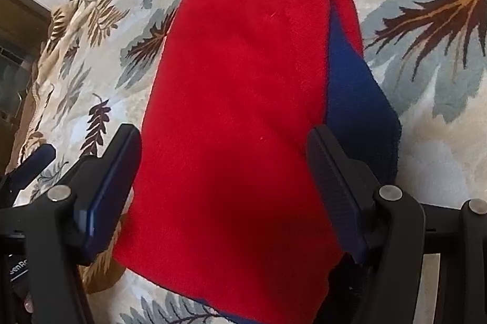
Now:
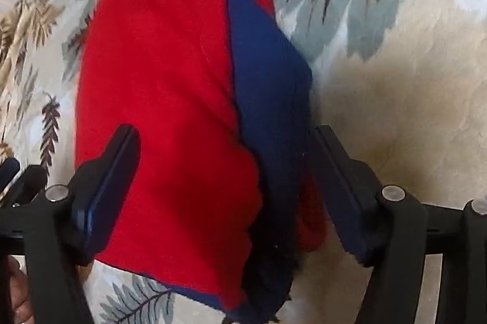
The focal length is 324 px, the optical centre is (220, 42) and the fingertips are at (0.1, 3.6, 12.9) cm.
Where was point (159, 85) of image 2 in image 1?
[243, 113]
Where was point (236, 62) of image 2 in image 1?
[330, 105]
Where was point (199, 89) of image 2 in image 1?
[289, 126]
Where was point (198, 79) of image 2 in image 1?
[289, 115]
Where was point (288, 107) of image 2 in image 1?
[377, 157]
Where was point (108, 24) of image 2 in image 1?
[187, 41]
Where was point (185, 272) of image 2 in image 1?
[248, 304]
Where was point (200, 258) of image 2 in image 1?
[266, 291]
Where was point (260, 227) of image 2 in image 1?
[339, 271]
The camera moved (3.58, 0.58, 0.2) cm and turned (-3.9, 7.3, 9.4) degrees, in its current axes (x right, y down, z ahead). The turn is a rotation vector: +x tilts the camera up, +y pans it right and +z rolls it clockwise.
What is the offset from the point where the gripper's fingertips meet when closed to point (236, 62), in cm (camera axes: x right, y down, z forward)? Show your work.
Same point in image 1: (330, 105)
Lens distortion: too large to triangulate
Depth ~ 17.2 cm
Right of the camera = (x - centre x) * depth / focal length = (236 - 220) * 17.2 / 324 = 0.8 cm
Down from the camera = (y - centre y) * depth / focal length = (62 - 42) * 17.2 / 324 = 1.1 cm
From the fingertips = (right, down, depth) - fingertips = (0.8, 1.1, 17.2) - (0.1, 3.6, 12.9) = (0.7, -2.5, 4.3) cm
Would the fingertips close on that exact spot? no
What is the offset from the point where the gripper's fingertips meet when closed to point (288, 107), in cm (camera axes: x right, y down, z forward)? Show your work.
Same point in image 1: (377, 157)
Lens distortion: too large to triangulate
Depth ~ 15.3 cm
Right of the camera = (x - centre x) * depth / focal length = (288 - 220) * 15.3 / 324 = 3.2 cm
Down from the camera = (y - centre y) * depth / focal length = (107 - 42) * 15.3 / 324 = 3.1 cm
From the fingertips = (right, down, depth) - fingertips = (3.2, 3.1, 15.3) - (0.1, 3.6, 12.9) = (3.1, -0.5, 2.4) cm
Would the fingertips close on that exact spot? no
